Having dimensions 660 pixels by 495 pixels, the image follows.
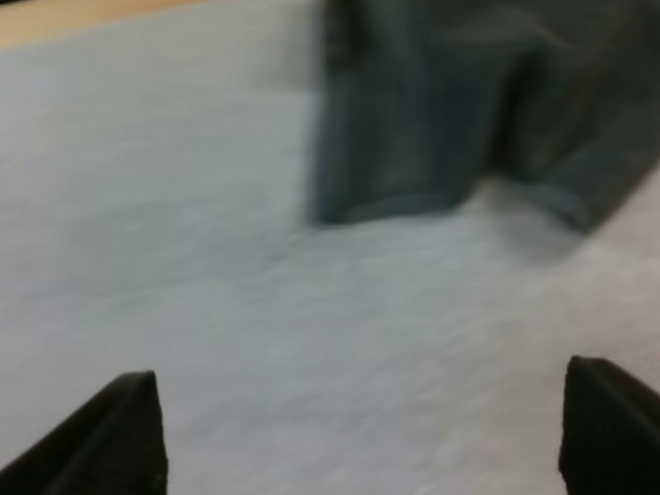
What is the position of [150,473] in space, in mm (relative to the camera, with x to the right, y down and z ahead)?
(-25, 32, 104)

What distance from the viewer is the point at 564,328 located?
1.026 ft

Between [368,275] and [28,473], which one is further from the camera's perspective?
[368,275]

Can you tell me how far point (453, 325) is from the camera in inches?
12.86

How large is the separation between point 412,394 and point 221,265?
11.9 cm

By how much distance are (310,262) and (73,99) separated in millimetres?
203

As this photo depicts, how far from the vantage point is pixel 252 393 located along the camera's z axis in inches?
13.33

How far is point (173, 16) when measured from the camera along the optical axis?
46.5cm

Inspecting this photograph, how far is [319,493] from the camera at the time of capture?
0.310 meters

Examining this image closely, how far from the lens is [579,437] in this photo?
0.107 metres

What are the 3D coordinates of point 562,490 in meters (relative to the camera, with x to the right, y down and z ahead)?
(0.089, 0.093, 0.286)

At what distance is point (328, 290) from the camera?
351 mm

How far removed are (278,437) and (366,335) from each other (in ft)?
0.196

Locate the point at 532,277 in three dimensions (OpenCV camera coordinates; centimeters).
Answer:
(8.9, 1.3, 32.6)

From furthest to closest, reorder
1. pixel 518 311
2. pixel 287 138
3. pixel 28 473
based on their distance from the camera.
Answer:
pixel 287 138, pixel 518 311, pixel 28 473

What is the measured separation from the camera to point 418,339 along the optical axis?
1.076ft

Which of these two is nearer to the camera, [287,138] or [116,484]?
[116,484]

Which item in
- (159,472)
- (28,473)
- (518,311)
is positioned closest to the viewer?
(28,473)

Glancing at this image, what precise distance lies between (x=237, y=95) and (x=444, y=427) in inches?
8.69

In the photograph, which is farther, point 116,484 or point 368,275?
point 368,275

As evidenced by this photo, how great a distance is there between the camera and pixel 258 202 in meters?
0.385

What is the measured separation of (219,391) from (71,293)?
0.108m

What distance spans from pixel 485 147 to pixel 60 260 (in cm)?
23.4
